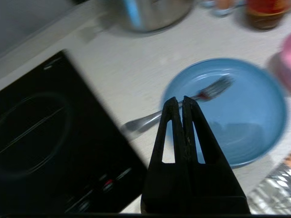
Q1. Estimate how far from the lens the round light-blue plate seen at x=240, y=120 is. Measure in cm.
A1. Maybe 31.2 centimetres.

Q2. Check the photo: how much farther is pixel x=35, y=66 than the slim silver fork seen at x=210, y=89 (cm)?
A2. That's about 17.9 centimetres.

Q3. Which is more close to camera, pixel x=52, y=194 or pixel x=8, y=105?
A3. Pixel x=52, y=194 is the nearer one.

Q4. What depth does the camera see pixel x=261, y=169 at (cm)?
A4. Looks like 27.6 centimetres.

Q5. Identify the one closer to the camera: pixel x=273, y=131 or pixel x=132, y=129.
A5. Looks like pixel x=273, y=131.

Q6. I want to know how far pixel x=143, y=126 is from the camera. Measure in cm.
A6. 36.4 centimetres.

